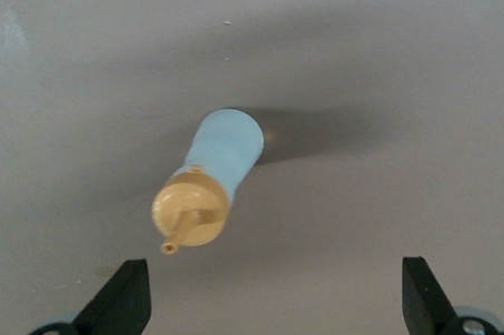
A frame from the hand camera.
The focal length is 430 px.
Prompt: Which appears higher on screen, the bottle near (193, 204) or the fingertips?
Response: The bottle near (193, 204) is higher in the picture.

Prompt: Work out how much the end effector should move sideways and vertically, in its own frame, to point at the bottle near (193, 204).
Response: The gripper should go 6.9 cm to the left and 2.9 cm down.

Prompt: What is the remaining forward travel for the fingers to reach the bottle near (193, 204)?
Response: Around 14.8 cm to go.

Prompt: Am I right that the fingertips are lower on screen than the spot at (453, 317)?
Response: No.

